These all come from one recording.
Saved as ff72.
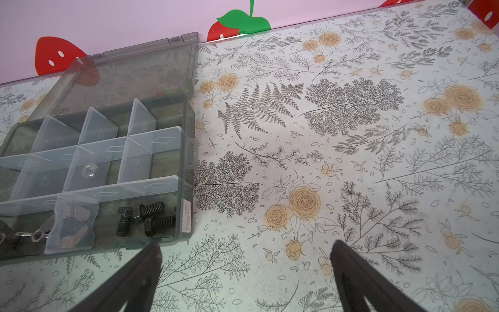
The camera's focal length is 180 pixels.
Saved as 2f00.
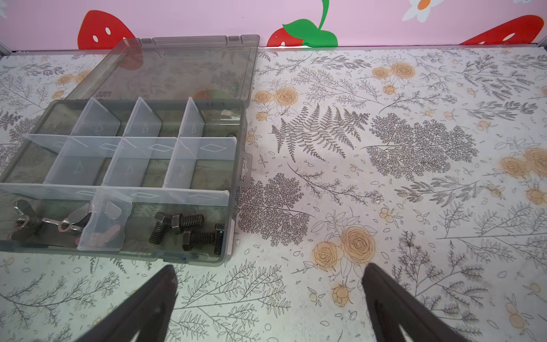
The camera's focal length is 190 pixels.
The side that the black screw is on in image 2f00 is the left.
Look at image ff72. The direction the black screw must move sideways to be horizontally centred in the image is right.
